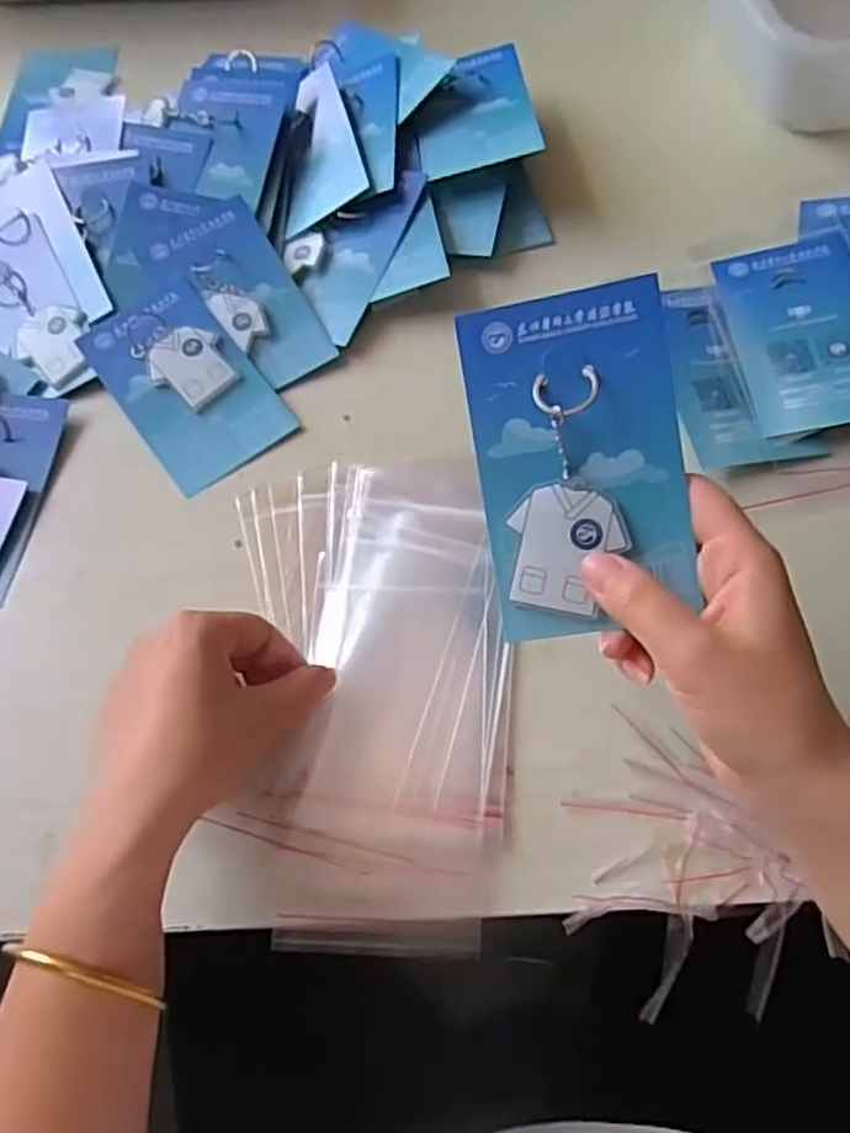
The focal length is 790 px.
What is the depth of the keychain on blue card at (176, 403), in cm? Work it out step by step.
Edges: (130, 309), (243, 466)
True size ≈ 11.7 cm
Apparent size = sqrt((243 - 130)^2 + (466 - 309)^2) = 193 px
Distance = focal length * true size / apparent size = 790 * 11.7 / 193 = 47.9 cm
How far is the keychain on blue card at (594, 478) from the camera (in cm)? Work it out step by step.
Edges: (555, 294), (606, 626)
True size ≈ 13.3 cm
Apparent size = sqrt((606 - 555)^2 + (626 - 294)^2) = 336 px
Distance = focal length * true size / apparent size = 790 * 13.3 / 336 = 31.3 cm
